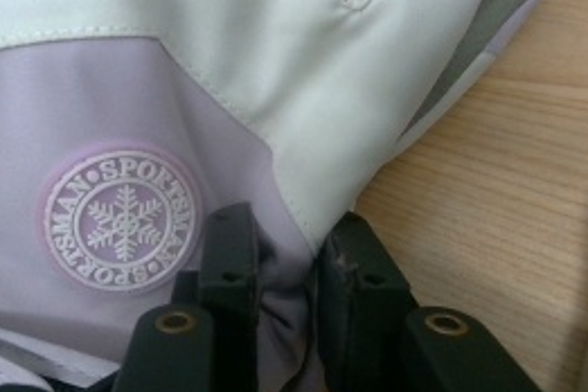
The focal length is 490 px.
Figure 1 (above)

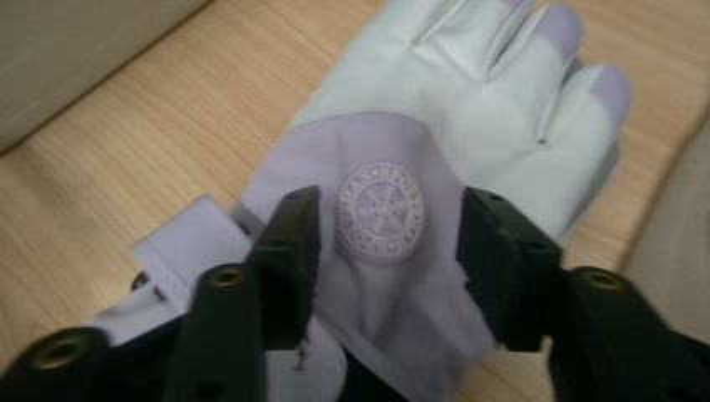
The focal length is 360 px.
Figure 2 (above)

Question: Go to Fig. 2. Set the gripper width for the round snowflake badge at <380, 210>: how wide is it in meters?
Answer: 0.022

